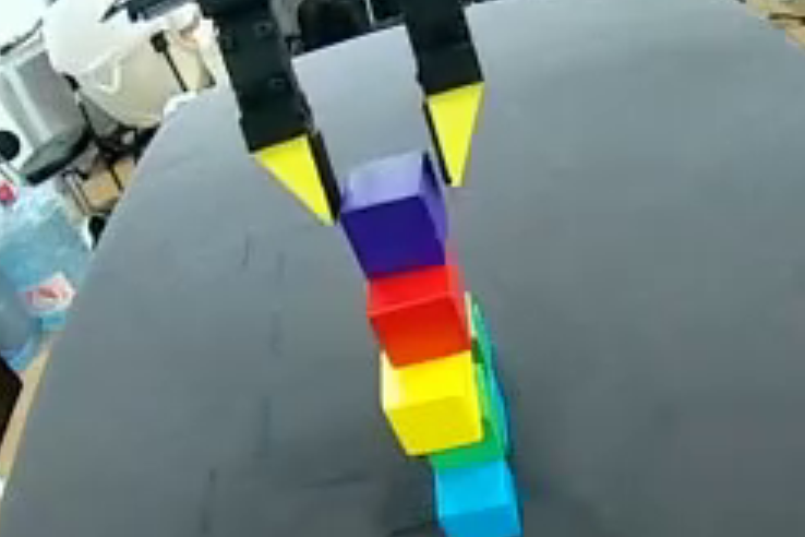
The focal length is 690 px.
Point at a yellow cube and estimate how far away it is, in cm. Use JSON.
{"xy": [430, 401], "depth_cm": 24.4}
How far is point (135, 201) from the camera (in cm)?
60.9
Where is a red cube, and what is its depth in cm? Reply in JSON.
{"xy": [417, 309], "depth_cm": 23.9}
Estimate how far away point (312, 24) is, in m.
2.060
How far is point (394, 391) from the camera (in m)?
0.248
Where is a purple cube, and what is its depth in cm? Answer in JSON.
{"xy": [394, 214], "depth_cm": 22.6}
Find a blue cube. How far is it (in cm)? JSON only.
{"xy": [476, 492], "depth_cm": 28.0}
